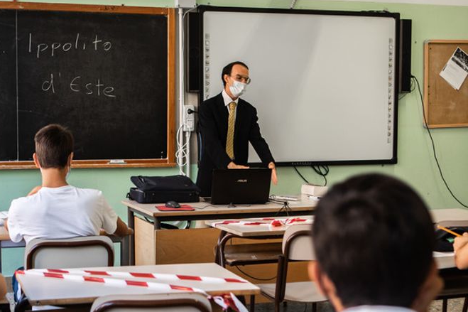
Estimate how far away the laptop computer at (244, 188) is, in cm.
487.9
